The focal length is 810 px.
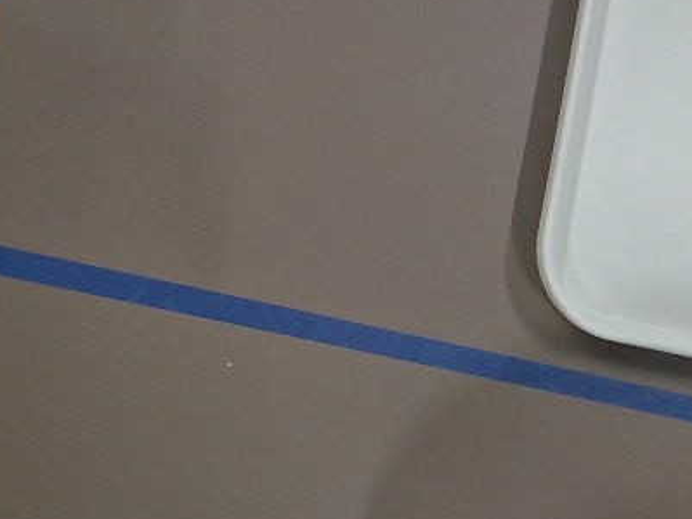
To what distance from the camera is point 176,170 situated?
0.289 metres

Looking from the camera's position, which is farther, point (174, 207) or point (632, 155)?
point (632, 155)

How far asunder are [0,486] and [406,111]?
195mm

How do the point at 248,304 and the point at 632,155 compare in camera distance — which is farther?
the point at 632,155

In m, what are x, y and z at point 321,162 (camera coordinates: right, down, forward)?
(-0.009, -0.036, 0.299)

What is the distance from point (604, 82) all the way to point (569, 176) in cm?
4.2

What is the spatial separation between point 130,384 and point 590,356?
0.565ft

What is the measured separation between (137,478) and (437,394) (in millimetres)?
111

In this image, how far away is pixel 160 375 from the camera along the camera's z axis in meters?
0.283

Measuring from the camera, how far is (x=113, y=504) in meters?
0.277

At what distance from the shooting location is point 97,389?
0.914ft

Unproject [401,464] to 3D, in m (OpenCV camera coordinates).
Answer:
(0.020, 0.075, 0.295)

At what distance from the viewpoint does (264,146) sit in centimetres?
29.5

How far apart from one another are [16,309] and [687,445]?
0.256 metres

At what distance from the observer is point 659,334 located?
31.0cm

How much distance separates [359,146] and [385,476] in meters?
0.122

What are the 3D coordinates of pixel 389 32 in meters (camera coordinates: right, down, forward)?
(0.016, -0.086, 0.307)

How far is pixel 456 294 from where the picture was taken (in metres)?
0.304

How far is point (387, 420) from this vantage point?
29.5 cm

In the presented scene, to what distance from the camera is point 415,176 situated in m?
0.304

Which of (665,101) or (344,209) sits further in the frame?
(665,101)
